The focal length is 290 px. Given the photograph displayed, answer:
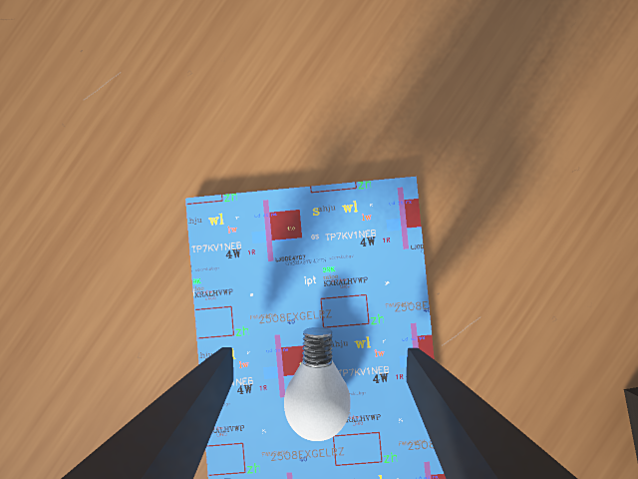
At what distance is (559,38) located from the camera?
0.160 m

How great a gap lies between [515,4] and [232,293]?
0.220 meters

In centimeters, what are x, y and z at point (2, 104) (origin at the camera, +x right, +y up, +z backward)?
(-17.9, 7.7, -16.6)

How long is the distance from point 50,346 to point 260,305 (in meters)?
0.123

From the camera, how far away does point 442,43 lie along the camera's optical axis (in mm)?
162

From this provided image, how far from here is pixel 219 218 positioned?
15.1 cm

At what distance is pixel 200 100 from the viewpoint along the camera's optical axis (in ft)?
0.536

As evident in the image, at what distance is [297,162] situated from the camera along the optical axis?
162mm

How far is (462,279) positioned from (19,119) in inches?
10.36

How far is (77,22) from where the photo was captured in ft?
0.544

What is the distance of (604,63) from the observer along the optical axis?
160mm

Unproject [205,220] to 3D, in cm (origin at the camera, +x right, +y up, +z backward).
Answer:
(-5.9, 1.0, -15.1)

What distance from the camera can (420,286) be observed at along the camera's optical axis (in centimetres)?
14.9

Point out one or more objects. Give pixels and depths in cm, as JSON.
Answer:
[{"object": "bulb", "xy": [317, 390], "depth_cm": 12.2}, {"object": "book", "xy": [297, 285], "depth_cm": 15.0}]

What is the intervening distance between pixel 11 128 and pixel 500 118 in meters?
0.274
